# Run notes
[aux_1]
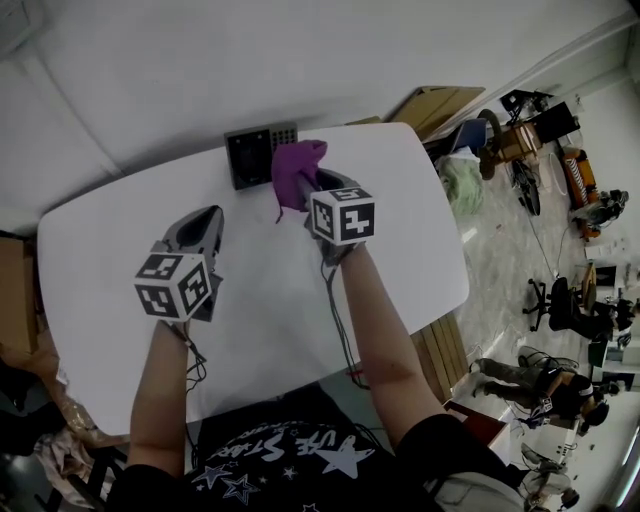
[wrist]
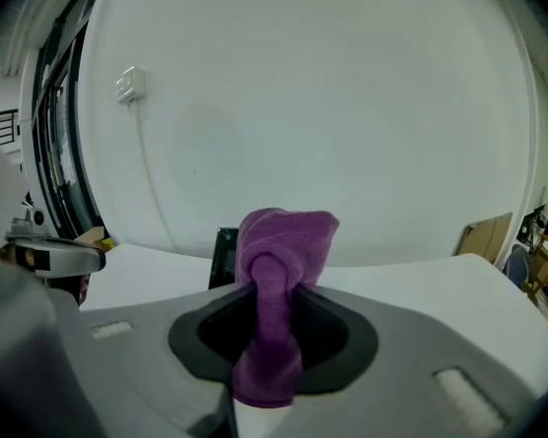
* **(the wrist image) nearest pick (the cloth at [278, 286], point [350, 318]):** point [350, 318]
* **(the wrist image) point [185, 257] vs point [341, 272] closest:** point [341, 272]
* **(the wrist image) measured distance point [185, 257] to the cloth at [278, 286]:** 36 centimeters
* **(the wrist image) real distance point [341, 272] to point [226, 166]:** 33 centimeters
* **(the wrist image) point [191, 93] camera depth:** 25 centimeters
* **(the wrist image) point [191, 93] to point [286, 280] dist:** 41 centimeters
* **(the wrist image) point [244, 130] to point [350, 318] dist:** 34 centimeters
